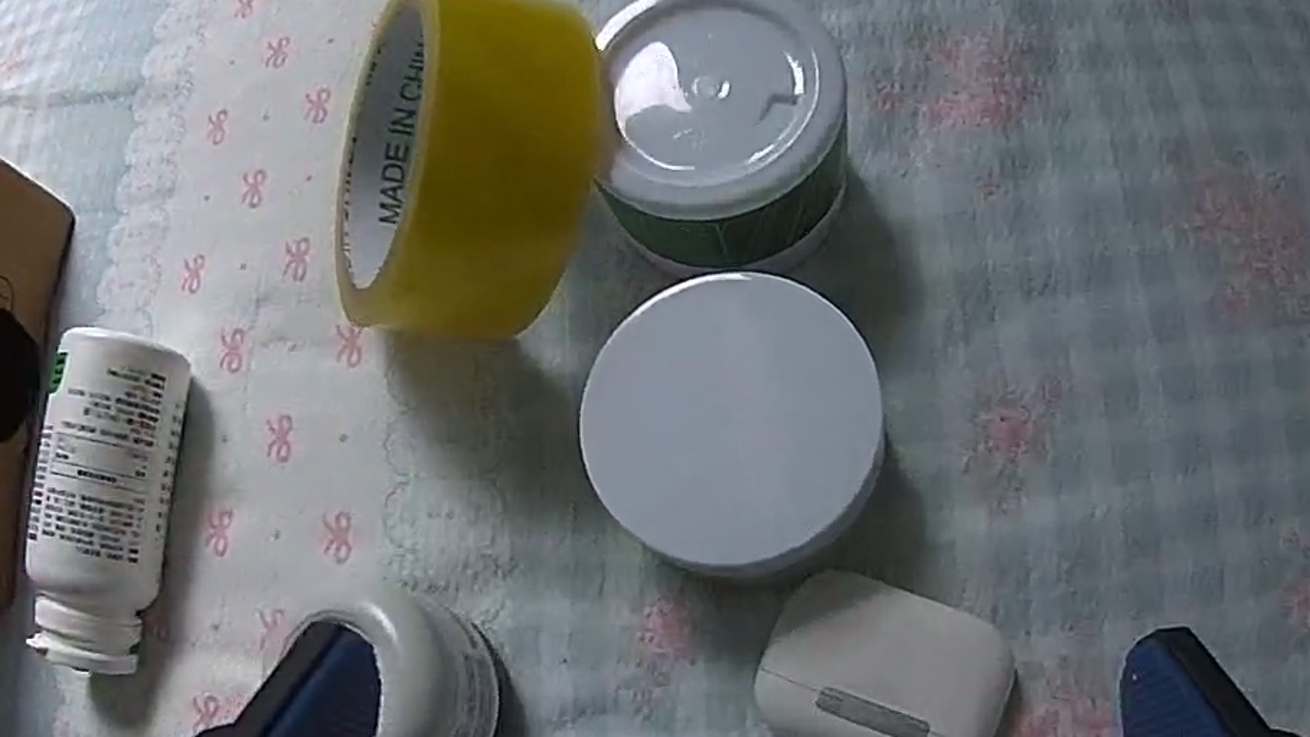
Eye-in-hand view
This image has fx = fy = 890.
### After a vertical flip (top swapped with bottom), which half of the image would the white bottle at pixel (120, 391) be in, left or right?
Left.

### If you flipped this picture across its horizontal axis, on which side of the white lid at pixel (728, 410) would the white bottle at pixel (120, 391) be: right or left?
Left.

